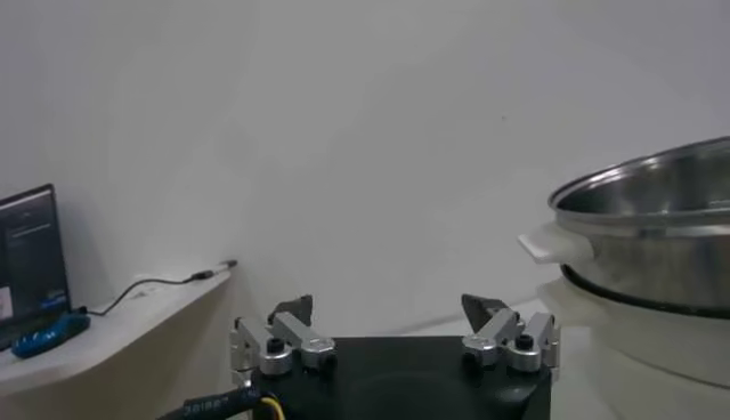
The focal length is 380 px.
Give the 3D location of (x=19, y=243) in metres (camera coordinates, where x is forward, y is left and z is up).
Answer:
(0.692, 0.651, -0.056)

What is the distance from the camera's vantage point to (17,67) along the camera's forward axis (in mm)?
700

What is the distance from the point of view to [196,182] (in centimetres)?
69.9

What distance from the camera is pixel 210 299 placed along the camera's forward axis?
0.727 metres

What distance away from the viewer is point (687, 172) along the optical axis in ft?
1.404

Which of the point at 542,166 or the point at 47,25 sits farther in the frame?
the point at 47,25

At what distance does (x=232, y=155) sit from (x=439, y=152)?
1.230 ft

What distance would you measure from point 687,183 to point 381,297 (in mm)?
476

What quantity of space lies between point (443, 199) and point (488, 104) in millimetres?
177

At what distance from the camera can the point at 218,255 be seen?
714 mm

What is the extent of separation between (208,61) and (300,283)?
43.6 centimetres

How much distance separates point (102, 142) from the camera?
2.311ft

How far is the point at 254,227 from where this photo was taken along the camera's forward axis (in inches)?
27.56

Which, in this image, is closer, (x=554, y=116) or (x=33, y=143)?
(x=554, y=116)

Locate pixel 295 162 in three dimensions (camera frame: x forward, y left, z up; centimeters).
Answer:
(67.6, 13.1, 9.1)

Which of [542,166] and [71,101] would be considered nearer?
[542,166]

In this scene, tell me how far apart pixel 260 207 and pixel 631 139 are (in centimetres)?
65.1

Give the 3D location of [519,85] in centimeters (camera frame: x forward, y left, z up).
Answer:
(62.2, -25.2, 21.4)

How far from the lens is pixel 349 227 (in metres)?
0.683

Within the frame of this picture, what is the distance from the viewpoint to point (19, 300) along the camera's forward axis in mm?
679

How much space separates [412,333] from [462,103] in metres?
0.416
